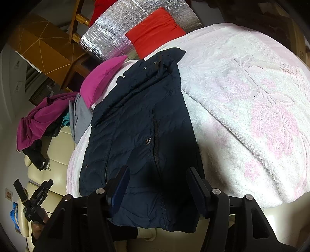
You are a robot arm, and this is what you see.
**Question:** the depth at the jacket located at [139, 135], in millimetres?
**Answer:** It's roughly 263 mm from the lens.

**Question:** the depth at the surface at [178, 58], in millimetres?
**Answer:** It's roughly 335 mm from the lens.

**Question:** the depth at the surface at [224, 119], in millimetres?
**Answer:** It's roughly 164 mm from the lens.

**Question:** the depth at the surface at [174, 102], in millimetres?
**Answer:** It's roughly 244 mm from the lens.

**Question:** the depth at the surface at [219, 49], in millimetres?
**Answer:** It's roughly 248 mm from the lens.

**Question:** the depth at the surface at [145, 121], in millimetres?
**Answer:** It's roughly 273 mm from the lens.

